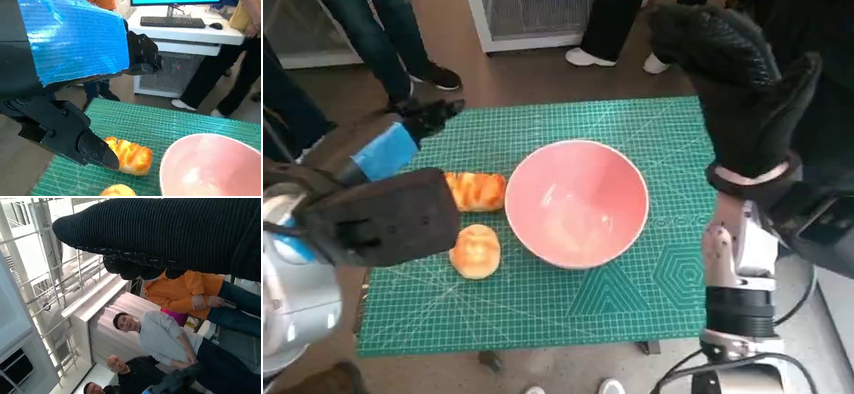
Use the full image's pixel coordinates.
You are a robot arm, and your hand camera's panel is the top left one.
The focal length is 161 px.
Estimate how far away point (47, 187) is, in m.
0.31
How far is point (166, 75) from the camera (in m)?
1.50
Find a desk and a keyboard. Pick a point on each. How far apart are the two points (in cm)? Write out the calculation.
Desk: pixel (192, 30), depth ≈ 97.8 cm
Keyboard: pixel (174, 22), depth ≈ 104.1 cm
Gap in the image plane ≈ 12.5 cm
Depth gap = 104.1 − 97.8 = 6.3 cm
Distance = √(gap in the image plane² + depth gap²) = √(12.5² + 6.3²) = 14.0 cm
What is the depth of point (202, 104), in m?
1.57
